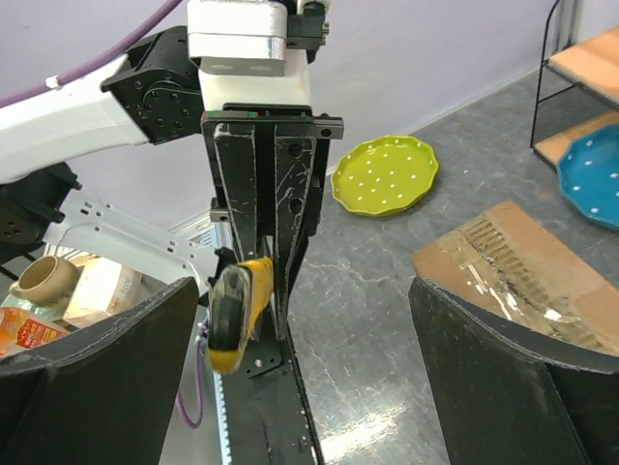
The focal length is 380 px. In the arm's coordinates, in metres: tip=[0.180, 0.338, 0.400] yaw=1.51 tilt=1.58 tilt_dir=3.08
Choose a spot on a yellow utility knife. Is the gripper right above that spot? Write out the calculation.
Yellow utility knife: at (239, 295)
Going straight down, the gripper lands at: (426, 461)
Gap right in the picture ≈ -0.010 m
Gap up in the picture ≈ -0.020 m, ignoring height (the point only appears above the landing spot because of the viewpoint)
Picture right, in the arm's axes = (cos(yaw), sin(yaw)) = (cos(1.51), sin(1.51)) = (0.061, 0.998)
Picture up, in the arm's axes = (-sin(yaw), cos(yaw)) = (-0.998, 0.061)
Move = gap right * picture right + gap up * picture up = -0.010 * (0.061, 0.998) + (-0.020) * (-0.998, 0.061) = (0.019, -0.011) m
New position = tip + move = (0.180, 0.338) + (0.019, -0.011) = (0.199, 0.327) m
Distance to move = sqrt(0.019^2 + (-0.011)^2) = 0.022 m
Lined up (within 0.02 m)? 0.022 >= 0.02, so no
